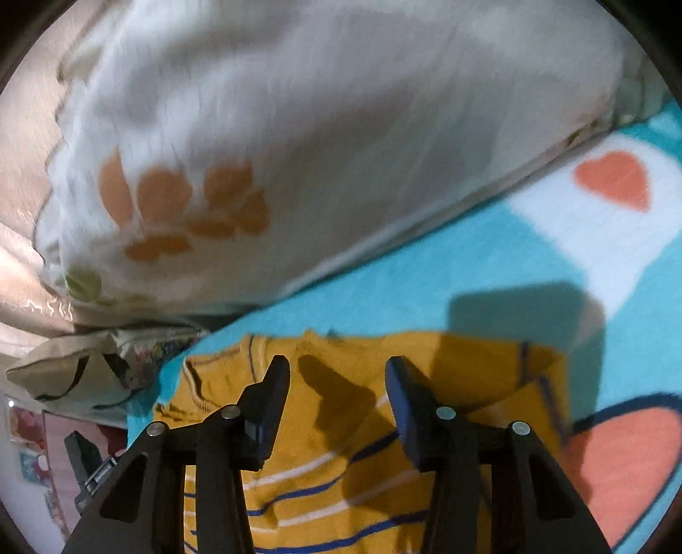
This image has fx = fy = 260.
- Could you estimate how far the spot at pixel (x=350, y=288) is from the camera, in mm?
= 166
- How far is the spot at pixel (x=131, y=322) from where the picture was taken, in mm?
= 299
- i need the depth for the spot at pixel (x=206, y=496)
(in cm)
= 4.2
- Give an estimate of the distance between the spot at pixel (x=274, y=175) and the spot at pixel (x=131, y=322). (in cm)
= 36.2
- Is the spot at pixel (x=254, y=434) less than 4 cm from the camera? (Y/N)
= N
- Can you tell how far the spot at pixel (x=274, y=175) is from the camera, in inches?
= 3.3
